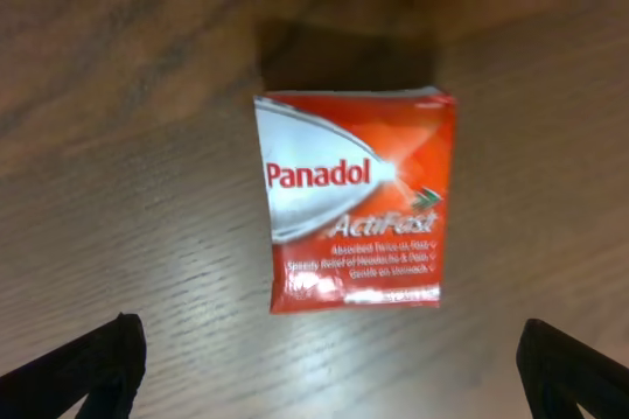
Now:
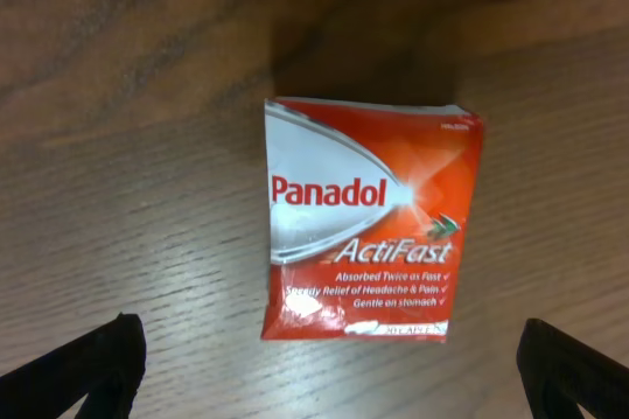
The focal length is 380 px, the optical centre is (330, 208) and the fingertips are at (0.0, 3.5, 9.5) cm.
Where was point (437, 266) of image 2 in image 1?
[424, 235]
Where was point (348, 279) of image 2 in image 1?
[343, 252]
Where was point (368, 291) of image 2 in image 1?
[362, 262]
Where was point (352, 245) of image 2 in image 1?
[344, 220]
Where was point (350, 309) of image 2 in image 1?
[347, 280]
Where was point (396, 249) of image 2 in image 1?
[384, 222]
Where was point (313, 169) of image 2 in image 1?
[302, 154]
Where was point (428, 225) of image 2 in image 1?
[412, 198]
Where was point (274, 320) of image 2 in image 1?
[280, 294]
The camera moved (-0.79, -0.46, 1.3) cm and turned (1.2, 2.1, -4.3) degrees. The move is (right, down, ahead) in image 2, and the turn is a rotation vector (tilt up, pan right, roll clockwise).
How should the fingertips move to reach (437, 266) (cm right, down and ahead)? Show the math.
Match in image 1: (424, 235)
Lens distortion: small
Without the rotation = (424, 235) rotated by (-1.2, -2.1, 4.3) degrees = (407, 249)
Disparity in x = 407 − 437 = -30 px
Pixels from centre = 407 − 330 = 77 px
Depth = (focal length × move right − pixels from centre × move ahead) / disparity = (380 × (-0.79) − 77 × 1.3) / (-30) = (-300.2 − 100.1) / (-30) = -400.3 / (-30) = 13.3 cm
Right of the camera = (x − centre x) × depth / focal length = (437 − 330) × 13.3 / 380 = 3.7 cm
Down from the camera = (y − centre y) × depth / focal length = (266 − 208) × 13.3 / 380 = 2.0 cm
Offset = (right, down, depth) − fingertips = (3.7, 2.0, 13.3) − (0.0, 3.5, 9.5) = (3.7, -1.5, 3.8) cm
Would closing now pinch that exact spot? no
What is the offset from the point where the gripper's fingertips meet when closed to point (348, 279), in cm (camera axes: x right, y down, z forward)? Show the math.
Match in image 1: (343, 252)
Lens distortion: small
Without the rotation = (343, 252) rotated by (-1.2, -2.1, 4.3) degrees = (325, 260)
Disparity in x = 325 − 348 = -23 px
Pixels from centre = 325 − 330 = -5 px
Depth = (focal length × move right − pixels from centre × move ahead) / disparity = (380 × (-0.79) − (-5) × 1.3) / (-23) = (-300.2 − (-6.5)) / (-23) = -293.7 / (-23) = 12.8 cm
Right of the camera = (x − centre x) × depth / focal length = (348 − 330) × 12.8 / 380 = 0.6 cm
Down from the camera = (y − centre y) × depth / focal length = (279 − 208) × 12.8 / 380 = 2.4 cm
Offset = (right, down, depth) − fingertips = (0.6, 2.4, 12.8) − (0.0, 3.5, 9.5) = (0.6, -1.1, 3.3) cm
Would closing now pinch that exact spot? no
